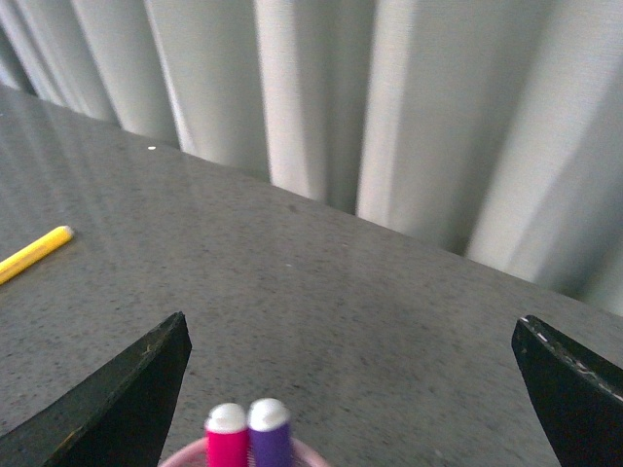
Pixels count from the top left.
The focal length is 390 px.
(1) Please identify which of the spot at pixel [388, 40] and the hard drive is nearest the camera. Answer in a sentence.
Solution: There isn't a hard drive in this view.
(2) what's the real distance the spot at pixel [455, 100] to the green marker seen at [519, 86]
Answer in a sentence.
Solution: There isn't a green marker in this view.
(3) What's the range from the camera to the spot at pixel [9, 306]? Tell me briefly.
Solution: Roughly 32.9 cm.
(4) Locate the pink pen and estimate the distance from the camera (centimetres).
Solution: [227, 443], 13.8 cm
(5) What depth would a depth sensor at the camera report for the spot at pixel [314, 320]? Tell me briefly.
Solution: Somewhere near 32.1 cm.
